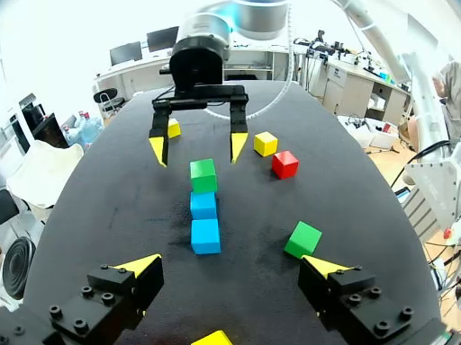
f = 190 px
In a coordinate system for this image where y increases upward, would the green cube at [304, 239] get a lower y value than the yellow cube at [264, 140]?
yes
A scanner reads this picture one horizontal line at a time, beginning with the top line. Which of the yellow cube at [264, 140] or the blue cube at [204, 229] does it reach first?
the yellow cube
From the camera's view, which side of the green cube at [304, 239] faces away from the blue cube at [204, 229], left or right, so a sideways reach there won't hit the blue cube at [204, 229]?
right
If this photo is mirrored horizontally, which side of the green cube at [304, 239] will the blue cube at [204, 229] be on, left or right?
right
